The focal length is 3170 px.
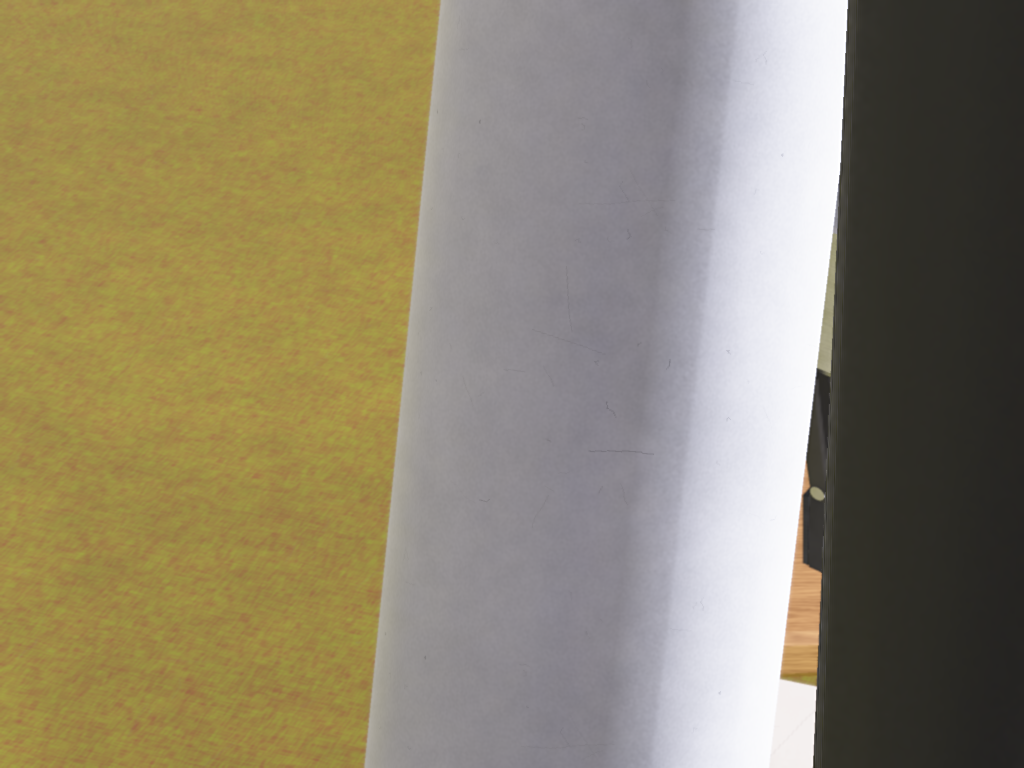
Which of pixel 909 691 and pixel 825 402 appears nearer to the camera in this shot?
pixel 909 691

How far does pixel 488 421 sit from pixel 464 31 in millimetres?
76

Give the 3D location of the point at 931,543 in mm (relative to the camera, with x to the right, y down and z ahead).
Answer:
(49, 19, 373)

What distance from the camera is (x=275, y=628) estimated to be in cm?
270.4

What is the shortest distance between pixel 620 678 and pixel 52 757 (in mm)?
1947

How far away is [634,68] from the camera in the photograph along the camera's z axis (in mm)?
596

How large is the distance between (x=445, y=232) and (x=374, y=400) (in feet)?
8.206

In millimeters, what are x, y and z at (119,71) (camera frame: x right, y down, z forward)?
(-491, -391, 3965)

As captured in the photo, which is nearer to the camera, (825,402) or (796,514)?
(796,514)

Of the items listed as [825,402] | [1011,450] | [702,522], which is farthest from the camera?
[825,402]

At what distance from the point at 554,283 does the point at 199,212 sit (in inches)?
116.98

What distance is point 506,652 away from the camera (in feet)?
2.023

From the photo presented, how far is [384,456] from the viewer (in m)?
3.008

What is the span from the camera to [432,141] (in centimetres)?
63.1

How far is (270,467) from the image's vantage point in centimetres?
298.0

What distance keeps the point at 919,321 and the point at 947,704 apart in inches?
1.98

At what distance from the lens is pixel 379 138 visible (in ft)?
12.392

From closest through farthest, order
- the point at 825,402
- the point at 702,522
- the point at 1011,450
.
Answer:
the point at 1011,450 < the point at 702,522 < the point at 825,402

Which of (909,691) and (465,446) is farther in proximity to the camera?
(465,446)

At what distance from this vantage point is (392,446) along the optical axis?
3028 mm

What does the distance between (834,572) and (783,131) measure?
22.9 centimetres

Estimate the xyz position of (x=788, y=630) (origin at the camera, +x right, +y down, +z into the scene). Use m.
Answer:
(0.157, 0.140, 1.792)

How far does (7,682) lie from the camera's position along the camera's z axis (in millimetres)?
2611
